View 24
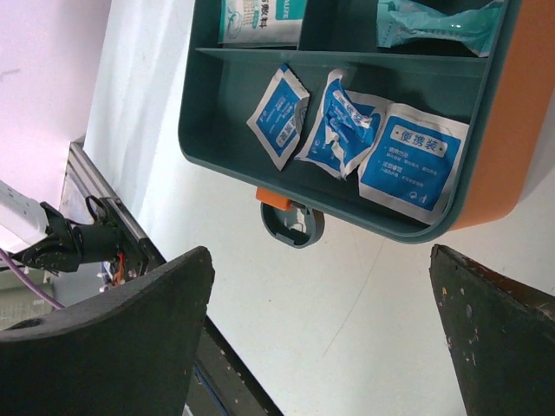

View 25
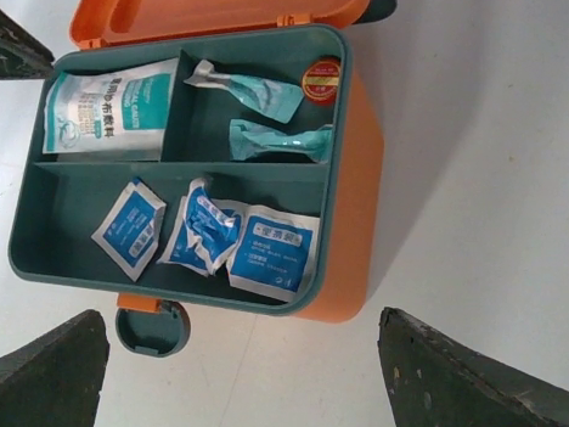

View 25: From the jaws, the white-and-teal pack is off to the left as seen in the photo.
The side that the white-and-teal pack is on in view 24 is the right.
